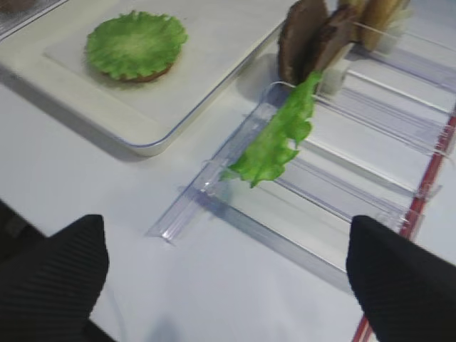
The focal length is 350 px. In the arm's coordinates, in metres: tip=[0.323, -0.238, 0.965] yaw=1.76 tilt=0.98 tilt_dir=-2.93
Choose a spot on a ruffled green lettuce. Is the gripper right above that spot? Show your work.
Ruffled green lettuce: pixel (137, 44)
Spot straight below the gripper: (235, 320)
Gap right in the image ≈ -0.110 m
Gap up in the image ≈ 0.292 m
Image right, in the arm's axes = (cos(yaw), sin(yaw)) = (cos(1.76), sin(1.76)) = (-0.188, 0.982)
Image up, in the arm's axes = (-sin(yaw), cos(yaw)) = (-0.982, -0.188)
Move = gap right · image right + gap up · image up = -0.110 · (-0.188, 0.982) + 0.292 · (-0.982, -0.188) = (-0.266, -0.163) m
New position = tip + move = (0.323, -0.238) + (-0.266, -0.163) = (0.057, -0.401) m
Length of the move = √((-0.266)² + (-0.163)²) = 0.312 m
Lined up (within 0.02 m)? 0.312 ≥ 0.02, so no
